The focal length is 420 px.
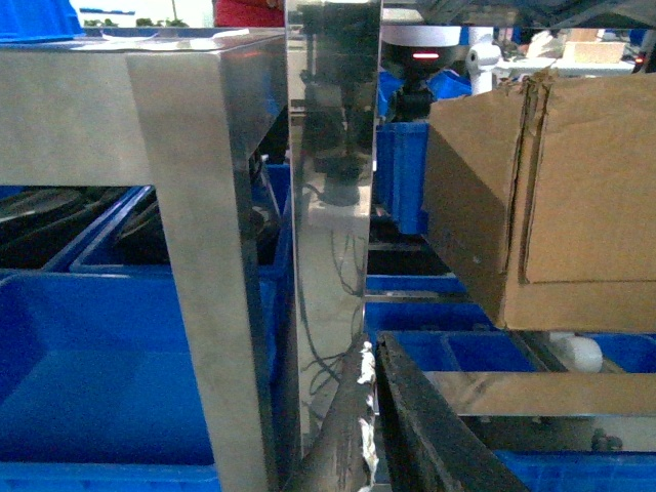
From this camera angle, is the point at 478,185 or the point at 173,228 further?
the point at 478,185

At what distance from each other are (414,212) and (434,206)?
0.069 m

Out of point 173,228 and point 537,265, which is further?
point 537,265

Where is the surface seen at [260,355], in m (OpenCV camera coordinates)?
(-0.048, 0.064, 0.259)

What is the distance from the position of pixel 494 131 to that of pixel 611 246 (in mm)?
131

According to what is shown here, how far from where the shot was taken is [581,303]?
33.3 centimetres

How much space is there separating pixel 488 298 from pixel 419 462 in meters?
0.328

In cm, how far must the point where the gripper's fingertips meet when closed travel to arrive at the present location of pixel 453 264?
41.3

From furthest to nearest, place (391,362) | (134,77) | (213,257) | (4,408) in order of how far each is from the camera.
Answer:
(4,408) → (213,257) → (134,77) → (391,362)

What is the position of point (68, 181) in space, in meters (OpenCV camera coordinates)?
(-0.132, -0.035, 0.200)

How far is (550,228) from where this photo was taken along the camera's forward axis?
30.8 cm

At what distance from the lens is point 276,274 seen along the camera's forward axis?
0.640 meters

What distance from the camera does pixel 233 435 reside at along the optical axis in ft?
0.905

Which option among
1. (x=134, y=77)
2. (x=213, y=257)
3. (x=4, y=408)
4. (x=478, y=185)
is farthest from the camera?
(x=4, y=408)

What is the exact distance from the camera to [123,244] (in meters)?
0.777

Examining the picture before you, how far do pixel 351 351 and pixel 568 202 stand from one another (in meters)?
0.276

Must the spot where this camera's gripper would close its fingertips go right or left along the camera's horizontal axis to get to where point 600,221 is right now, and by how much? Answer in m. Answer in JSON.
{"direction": "right", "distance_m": 0.188}

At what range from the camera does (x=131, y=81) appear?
0.576 feet

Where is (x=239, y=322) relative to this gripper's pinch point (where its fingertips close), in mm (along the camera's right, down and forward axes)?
(-64, 16, 130)

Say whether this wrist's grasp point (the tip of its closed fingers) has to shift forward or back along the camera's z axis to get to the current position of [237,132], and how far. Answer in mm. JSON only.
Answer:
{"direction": "forward", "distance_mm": 98}

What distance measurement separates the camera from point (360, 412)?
7.1 centimetres

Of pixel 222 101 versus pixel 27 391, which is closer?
pixel 222 101

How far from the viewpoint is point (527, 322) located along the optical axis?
0.343 m

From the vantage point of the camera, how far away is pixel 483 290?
390 millimetres

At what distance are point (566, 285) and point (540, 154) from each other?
0.110 m

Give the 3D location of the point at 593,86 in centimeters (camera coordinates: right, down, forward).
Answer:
(17.4, -11.4, 27.8)
